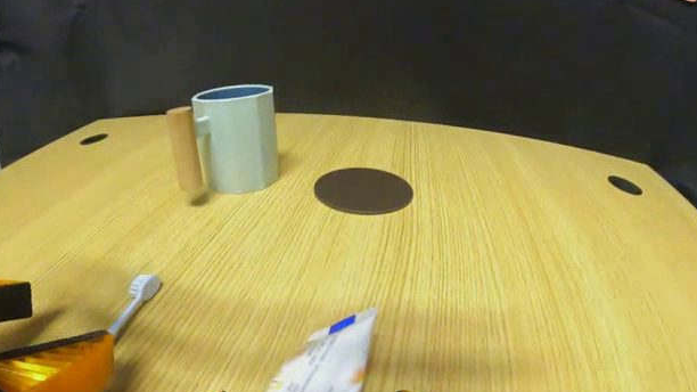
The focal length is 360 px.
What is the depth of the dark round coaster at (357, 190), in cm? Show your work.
Physical size ~ 8.9 cm
Edge pixels: (314, 191), (412, 191)
Size in pixels = 412 - 314 = 98 px
Distance = focal length * physical size / size in pixels = 360 * 8.9 / 98 = 32.7 cm
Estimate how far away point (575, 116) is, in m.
0.400
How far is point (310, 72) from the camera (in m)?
0.494
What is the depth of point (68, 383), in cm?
11.4
